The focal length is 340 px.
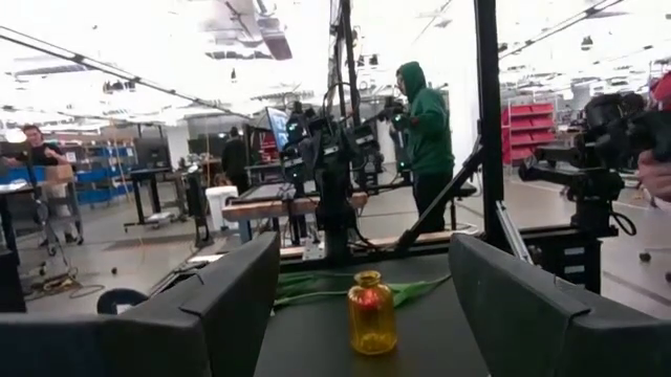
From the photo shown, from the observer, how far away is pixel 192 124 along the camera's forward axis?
5.373 meters

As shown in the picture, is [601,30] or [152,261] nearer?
[152,261]

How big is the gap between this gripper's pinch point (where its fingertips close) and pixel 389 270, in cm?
61.9

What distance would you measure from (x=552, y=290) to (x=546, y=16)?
18.787ft

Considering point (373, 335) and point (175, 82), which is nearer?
point (373, 335)

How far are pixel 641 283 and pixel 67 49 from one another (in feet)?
20.200

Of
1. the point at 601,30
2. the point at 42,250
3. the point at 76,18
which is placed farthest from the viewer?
the point at 601,30

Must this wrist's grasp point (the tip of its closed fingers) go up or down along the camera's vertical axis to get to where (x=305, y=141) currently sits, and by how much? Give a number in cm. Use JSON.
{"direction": "up", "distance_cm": 10.4}

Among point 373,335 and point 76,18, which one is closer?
point 373,335

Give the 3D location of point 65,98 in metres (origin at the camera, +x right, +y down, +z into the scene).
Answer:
(-3.864, -1.317, 4.771)

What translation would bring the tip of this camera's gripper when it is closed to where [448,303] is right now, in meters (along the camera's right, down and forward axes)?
(0.170, 0.163, 0.442)

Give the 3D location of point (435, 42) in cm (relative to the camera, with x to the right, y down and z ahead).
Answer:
(136.9, -208.9, 472.9)

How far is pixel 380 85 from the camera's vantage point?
16.172 ft

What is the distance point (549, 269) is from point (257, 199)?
1.483 m

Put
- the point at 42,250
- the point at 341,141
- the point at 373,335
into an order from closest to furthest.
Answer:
the point at 373,335 → the point at 341,141 → the point at 42,250

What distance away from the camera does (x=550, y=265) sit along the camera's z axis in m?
0.773

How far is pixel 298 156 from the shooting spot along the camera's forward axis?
60.6 centimetres

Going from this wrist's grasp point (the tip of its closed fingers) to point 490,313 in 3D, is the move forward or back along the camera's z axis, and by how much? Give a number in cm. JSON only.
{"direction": "back", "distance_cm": 2.5}

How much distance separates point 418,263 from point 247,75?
507.0cm

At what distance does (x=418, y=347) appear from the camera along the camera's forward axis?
44.6cm

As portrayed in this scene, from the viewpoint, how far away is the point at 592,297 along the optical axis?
0.216 ft

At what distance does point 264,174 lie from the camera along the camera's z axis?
10.169ft

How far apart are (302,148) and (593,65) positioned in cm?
599.0

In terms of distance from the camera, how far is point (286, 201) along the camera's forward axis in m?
1.791

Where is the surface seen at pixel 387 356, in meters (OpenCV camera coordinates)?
(0.064, 0.211, 0.433)

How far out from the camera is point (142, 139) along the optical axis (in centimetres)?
524.0

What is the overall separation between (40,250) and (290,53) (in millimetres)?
4132
